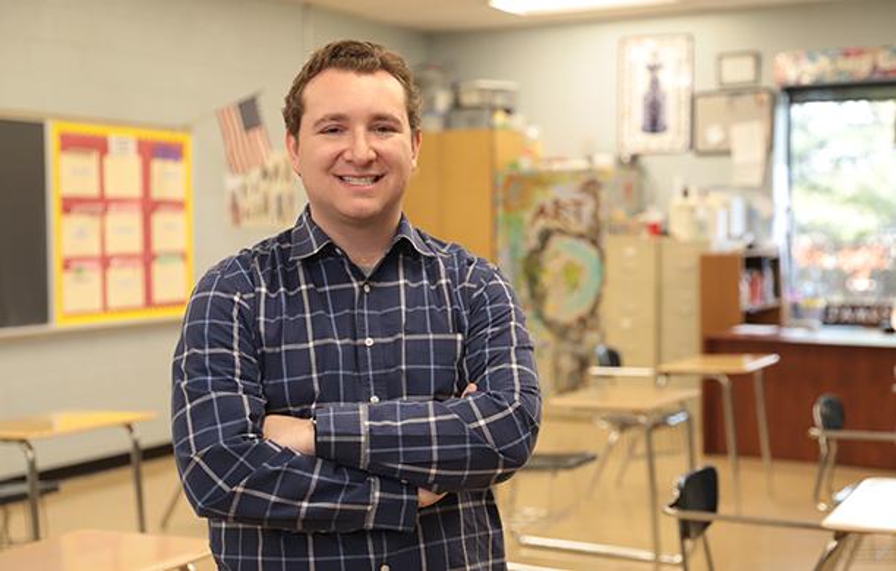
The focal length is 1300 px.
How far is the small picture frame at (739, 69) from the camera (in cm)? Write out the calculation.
Edge pixels: (716, 68), (761, 68)
True size ≈ 34.6 cm
Size in the image = 761 - 716 = 45 px
Distance from the camera = focal length · true size / size in the image = 1300 · 34.6 / 45 = 999.6 cm
